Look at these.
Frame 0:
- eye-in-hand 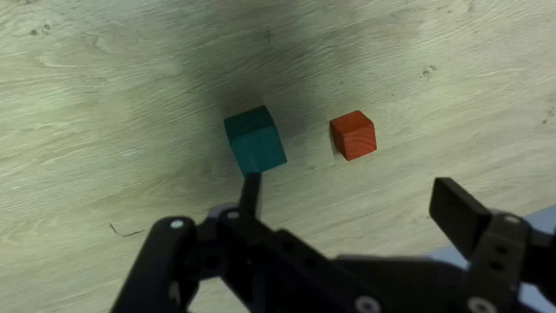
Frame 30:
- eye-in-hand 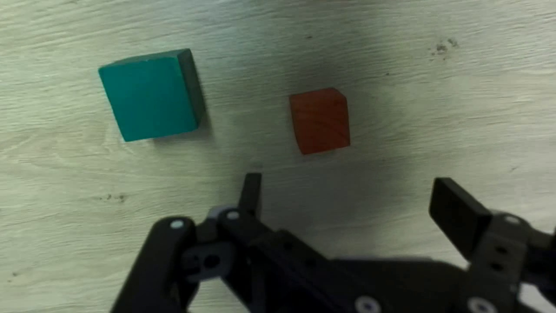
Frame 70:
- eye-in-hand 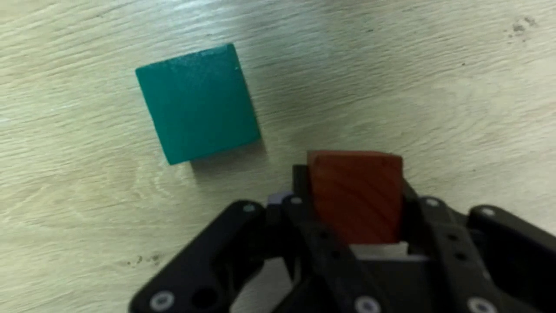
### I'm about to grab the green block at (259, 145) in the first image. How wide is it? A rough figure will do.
2 in

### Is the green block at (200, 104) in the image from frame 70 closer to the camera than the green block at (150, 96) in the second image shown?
yes

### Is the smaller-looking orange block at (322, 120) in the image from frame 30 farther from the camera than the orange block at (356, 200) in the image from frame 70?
yes

